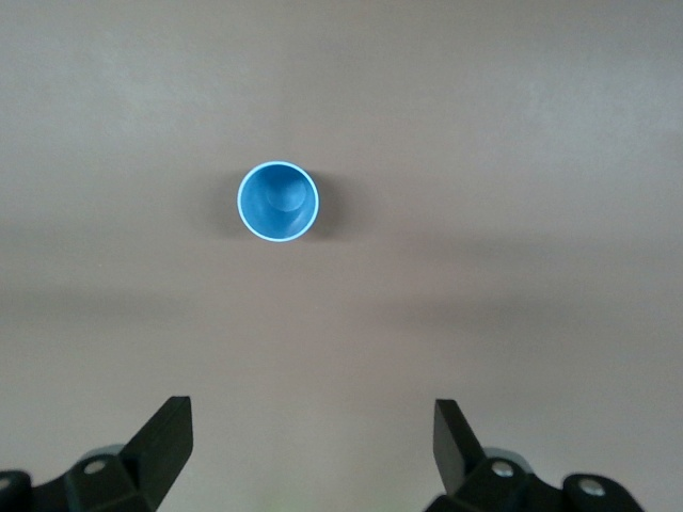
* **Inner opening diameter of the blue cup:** 7.3 cm
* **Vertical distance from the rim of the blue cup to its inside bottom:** 9.4 cm
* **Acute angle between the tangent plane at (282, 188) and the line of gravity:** 83 degrees
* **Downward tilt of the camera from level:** 76 degrees
